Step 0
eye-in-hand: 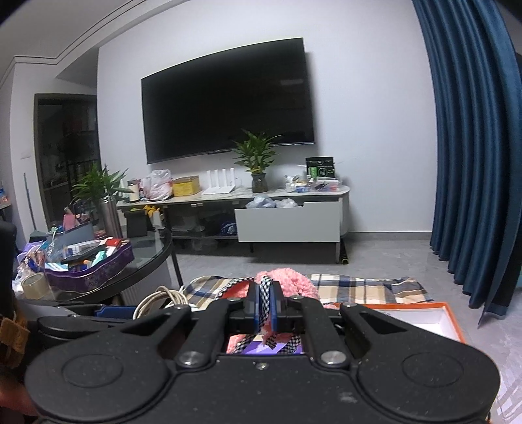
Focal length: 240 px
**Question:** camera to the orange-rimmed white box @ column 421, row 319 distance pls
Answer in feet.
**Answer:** 1.2

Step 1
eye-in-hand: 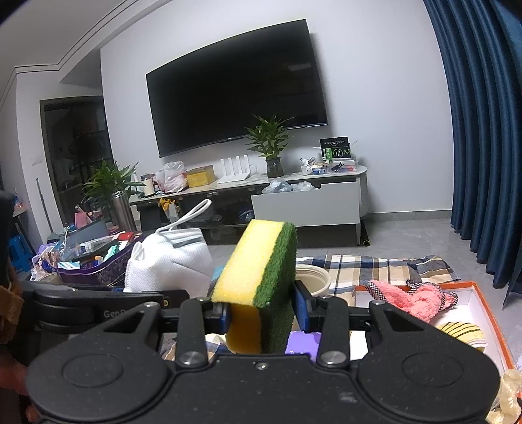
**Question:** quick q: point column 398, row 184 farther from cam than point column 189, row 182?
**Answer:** No

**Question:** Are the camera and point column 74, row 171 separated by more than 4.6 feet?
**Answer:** Yes

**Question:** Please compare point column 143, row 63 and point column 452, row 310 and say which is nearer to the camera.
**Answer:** point column 452, row 310

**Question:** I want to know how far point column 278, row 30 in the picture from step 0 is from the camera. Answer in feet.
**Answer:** 4.8

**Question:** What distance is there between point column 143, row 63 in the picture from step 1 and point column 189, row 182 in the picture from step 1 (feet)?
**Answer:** 4.8

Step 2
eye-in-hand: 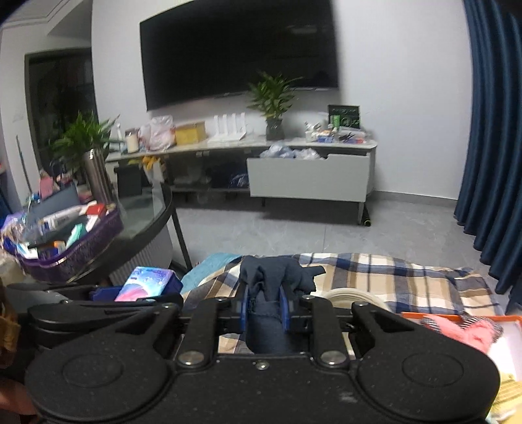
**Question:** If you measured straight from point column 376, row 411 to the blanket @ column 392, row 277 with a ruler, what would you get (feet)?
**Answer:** 1.4

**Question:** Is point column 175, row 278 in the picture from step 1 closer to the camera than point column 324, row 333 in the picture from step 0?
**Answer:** No

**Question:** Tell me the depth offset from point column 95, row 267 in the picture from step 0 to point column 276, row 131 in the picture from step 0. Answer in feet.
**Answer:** 3.7

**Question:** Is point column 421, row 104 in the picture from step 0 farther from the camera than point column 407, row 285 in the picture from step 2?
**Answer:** Yes

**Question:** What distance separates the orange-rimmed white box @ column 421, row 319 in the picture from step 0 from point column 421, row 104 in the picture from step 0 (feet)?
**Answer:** 5.6

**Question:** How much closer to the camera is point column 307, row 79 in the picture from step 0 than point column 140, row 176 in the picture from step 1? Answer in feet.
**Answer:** 2.8

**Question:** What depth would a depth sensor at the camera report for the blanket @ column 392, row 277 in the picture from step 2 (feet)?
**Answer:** 1.3

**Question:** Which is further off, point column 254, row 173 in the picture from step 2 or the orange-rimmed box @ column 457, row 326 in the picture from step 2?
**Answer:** point column 254, row 173 in the picture from step 2

